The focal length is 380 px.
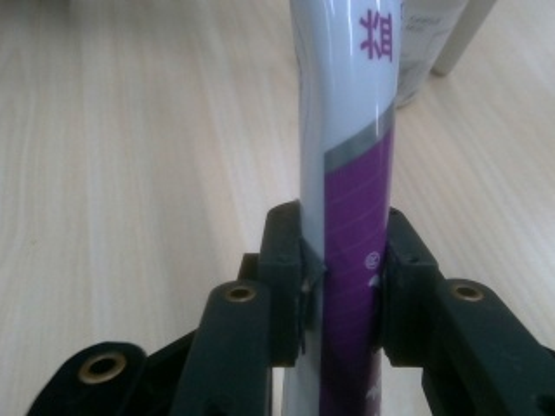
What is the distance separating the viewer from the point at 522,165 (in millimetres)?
267

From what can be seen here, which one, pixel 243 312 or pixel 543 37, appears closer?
pixel 243 312

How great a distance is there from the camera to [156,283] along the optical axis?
19.9 cm

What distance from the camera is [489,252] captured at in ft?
0.744

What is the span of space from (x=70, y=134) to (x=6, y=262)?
0.285ft

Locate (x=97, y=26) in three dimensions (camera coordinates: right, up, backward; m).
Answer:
(-0.138, 0.140, -0.296)

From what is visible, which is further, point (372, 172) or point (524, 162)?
point (524, 162)

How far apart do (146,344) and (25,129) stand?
0.522 feet

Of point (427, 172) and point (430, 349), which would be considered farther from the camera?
point (427, 172)

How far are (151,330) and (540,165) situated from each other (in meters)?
0.286

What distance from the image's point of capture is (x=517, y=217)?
24.2 cm

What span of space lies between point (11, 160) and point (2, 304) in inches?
3.49

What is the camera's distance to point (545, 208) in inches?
9.79

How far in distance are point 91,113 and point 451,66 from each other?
0.903ft

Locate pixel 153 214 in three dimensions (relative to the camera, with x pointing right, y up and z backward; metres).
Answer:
(-0.071, -0.004, -0.220)

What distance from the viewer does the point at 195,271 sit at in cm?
20.5

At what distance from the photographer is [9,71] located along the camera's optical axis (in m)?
0.263

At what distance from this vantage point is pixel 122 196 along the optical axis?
0.733 ft

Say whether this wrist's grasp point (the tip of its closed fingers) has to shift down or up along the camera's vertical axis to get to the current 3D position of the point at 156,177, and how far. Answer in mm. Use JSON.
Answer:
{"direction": "up", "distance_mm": 27}

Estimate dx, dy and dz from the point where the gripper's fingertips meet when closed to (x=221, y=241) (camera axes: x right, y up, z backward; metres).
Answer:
(-0.046, -0.010, -0.103)

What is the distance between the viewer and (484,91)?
12.08 inches

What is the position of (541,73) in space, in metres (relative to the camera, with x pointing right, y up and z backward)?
(0.241, 0.123, -0.329)

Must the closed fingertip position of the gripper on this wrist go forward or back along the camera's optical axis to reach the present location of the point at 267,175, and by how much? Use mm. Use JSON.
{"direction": "forward", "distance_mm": 128}

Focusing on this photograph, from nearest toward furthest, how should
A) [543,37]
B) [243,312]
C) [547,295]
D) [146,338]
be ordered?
[243,312] → [146,338] → [547,295] → [543,37]

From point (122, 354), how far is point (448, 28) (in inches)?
9.64

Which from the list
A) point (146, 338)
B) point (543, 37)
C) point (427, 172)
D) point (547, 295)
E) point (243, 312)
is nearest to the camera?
point (243, 312)

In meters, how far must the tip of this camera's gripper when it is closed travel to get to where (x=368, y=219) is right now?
0.036
